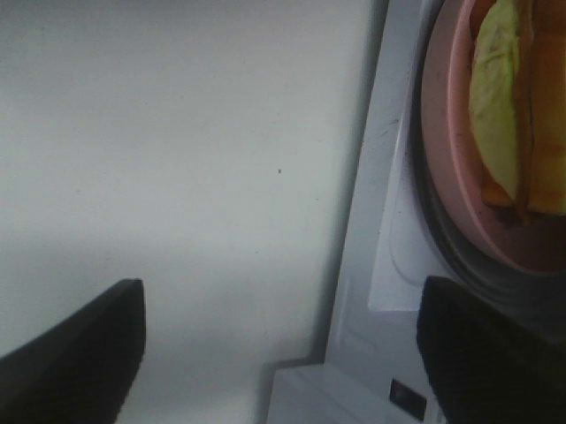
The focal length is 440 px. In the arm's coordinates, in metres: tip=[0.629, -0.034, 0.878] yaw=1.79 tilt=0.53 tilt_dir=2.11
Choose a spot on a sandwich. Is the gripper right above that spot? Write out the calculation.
Sandwich: at (505, 98)
Spot straight below the gripper: (158, 210)
Offset right in the picture: about 0.183 m
Offset up in the picture: about 0.059 m
Picture right, in the arm's axes = (cos(yaw), sin(yaw)) = (cos(1.79), sin(1.79)) = (-0.217, 0.976)
Picture up, in the arm's axes = (-sin(yaw), cos(yaw)) = (-0.976, -0.217)
Move = offset right * picture right + offset up * picture up = 0.183 * (-0.217, 0.976) + 0.059 * (-0.976, -0.217) = (-0.097, 0.166) m
New position = tip + move = (0.629, -0.034) + (-0.097, 0.166) = (0.532, 0.132) m
Length of the move = sqrt((-0.097)^2 + 0.166^2) = 0.192 m
Lined up (within 0.02 m)? 0.192 >= 0.02, so no
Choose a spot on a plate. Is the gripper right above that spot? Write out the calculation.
Plate: at (441, 114)
Spot straight below the gripper: (158, 210)
Offset right in the picture: about 0.122 m
Offset up in the picture: about 0.050 m
Picture right, in the arm's axes = (cos(yaw), sin(yaw)) = (cos(1.79), sin(1.79)) = (-0.217, 0.976)
Picture up, in the arm's axes = (-sin(yaw), cos(yaw)) = (-0.976, -0.217)
Move = offset right * picture right + offset up * picture up = 0.122 * (-0.217, 0.976) + 0.050 * (-0.976, -0.217) = (-0.075, 0.108) m
New position = tip + move = (0.629, -0.034) + (-0.075, 0.108) = (0.554, 0.074) m
Length of the move = sqrt((-0.075)^2 + 0.108^2) = 0.131 m
Lined up (within 0.02 m)? 0.131 >= 0.02, so no
